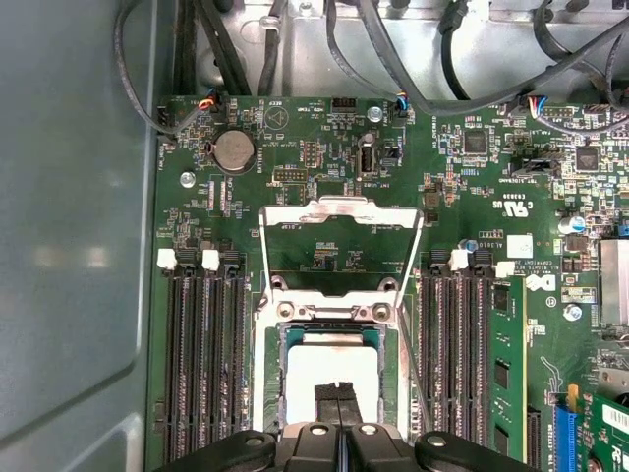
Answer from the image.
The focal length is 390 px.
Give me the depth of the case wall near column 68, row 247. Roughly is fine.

133mm or so.

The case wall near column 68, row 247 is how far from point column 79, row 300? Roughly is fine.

Around 20mm.

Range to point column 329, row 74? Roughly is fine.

Looks like 216mm.

